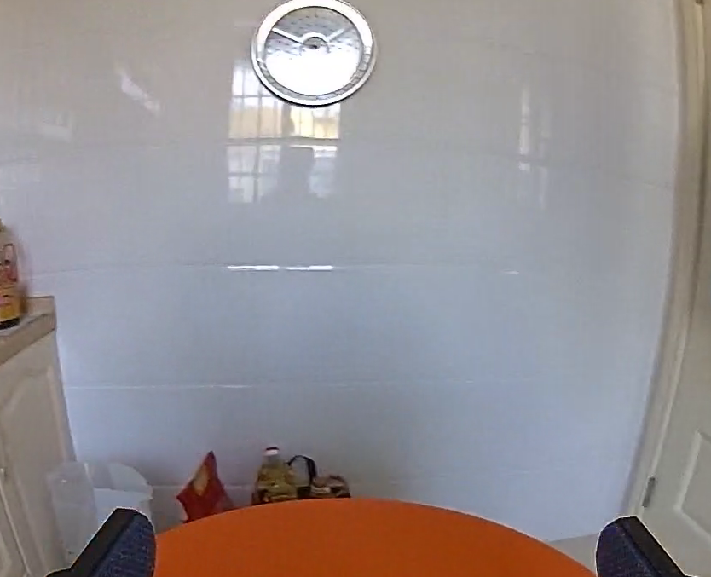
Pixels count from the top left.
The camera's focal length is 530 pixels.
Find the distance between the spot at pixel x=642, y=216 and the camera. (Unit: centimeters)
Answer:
~158.5 cm
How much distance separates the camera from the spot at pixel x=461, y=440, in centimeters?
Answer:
~165.0 cm
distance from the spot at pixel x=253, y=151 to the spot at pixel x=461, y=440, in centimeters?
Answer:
~108.5 cm
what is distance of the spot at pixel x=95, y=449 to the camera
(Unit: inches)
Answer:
~56.9 in
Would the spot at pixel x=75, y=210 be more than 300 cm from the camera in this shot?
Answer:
no
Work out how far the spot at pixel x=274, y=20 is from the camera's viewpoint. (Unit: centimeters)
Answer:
~128.3 cm
